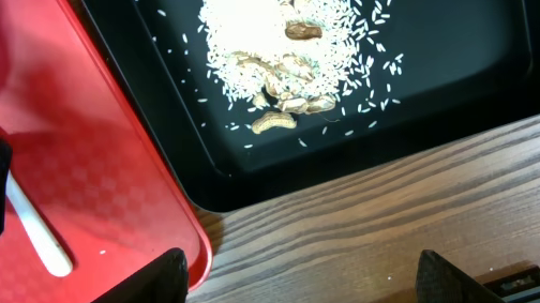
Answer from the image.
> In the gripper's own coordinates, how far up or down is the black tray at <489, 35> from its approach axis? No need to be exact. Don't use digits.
thirty-seven millimetres up
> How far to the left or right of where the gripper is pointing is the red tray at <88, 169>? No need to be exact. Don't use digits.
one hundred seventy-six millimetres left
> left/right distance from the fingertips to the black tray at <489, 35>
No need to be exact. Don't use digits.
one hundred twenty-six millimetres right
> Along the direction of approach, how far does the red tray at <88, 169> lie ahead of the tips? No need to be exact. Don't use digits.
one hundred seventy-four millimetres
